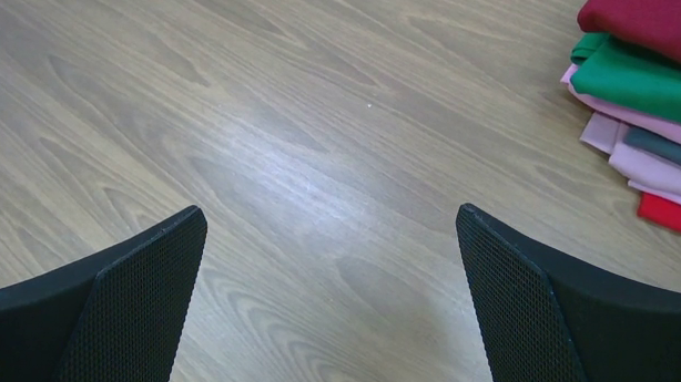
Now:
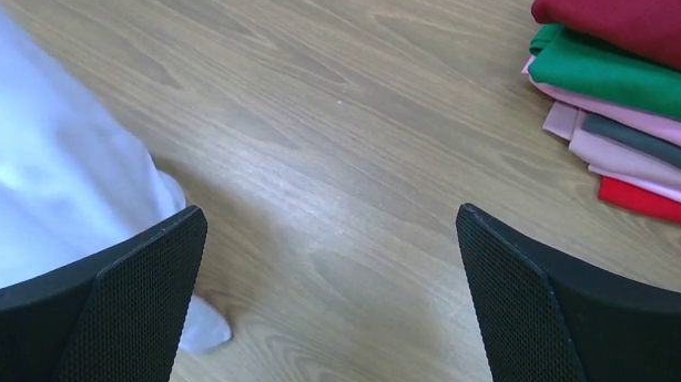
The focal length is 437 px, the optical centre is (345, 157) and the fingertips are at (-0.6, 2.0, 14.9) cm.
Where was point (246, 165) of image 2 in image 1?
[273, 166]
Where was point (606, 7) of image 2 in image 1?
[660, 18]
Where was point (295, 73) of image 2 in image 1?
[325, 74]
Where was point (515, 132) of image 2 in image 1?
[550, 142]
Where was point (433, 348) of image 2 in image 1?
[459, 362]
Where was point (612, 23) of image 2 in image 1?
[667, 36]
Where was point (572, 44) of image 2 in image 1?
[620, 55]
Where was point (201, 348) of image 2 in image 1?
[222, 351]
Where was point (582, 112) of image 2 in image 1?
[625, 125]
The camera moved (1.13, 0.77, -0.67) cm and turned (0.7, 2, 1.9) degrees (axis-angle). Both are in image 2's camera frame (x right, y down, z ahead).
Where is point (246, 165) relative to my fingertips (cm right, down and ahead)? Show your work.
Same point in image 1: (273, 166)
Lens distortion: small
Corrected for the turn = (273, 166) rotated by (-0.7, -2, -1.9) degrees = (258, 174)
Parallax in x = 258 - 246 = 12 px
Pixels from centre = 258 - 345 = -87 px
Depth = (focal length * move right - pixels from centre * move ahead) / parallax = (437 * 1.13 - (-87) * (-0.67)) / 12 = (493.81 - 58.29) / 12 = 435.52 / 12 = 36.3 cm
Right of the camera = (x - centre x) * depth / focal length = (246 - 345) * 36.3 / 437 = -8.2 cm
Down from the camera = (y - centre y) * depth / focal length = (165 - 157) * 36.3 / 437 = 0.7 cm
Offset = (right, down, depth) - fingertips = (-8.2, 0.7, 36.3) - (-0.6, 2.0, 14.9) = (-7.6, -1.3, 21.4) cm
Between the fingers? no
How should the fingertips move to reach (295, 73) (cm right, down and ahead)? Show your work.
Same point in image 1: (325, 74)
Lens distortion: small
Corrected for the turn = (325, 74) rotated by (-0.7, -2, -1.9) degrees = (307, 80)
Parallax in x = 307 - 295 = 12 px
Pixels from centre = 307 - 345 = -38 px
Depth = (focal length * move right - pixels from centre * move ahead) / parallax = (437 * 1.13 - (-38) * (-0.67)) / 12 = (493.81 - 25.46) / 12 = 468.35 / 12 = 39.0 cm
Right of the camera = (x - centre x) * depth / focal length = (295 - 345) * 39.0 / 437 = -4.5 cm
Down from the camera = (y - centre y) * depth / focal length = (73 - 157) * 39.0 / 437 = -7.5 cm
Offset = (right, down, depth) - fingertips = (-4.5, -7.5, 39.0) - (-0.6, 2.0, 14.9) = (-3.9, -9.5, 24.1) cm
Between the fingers? no
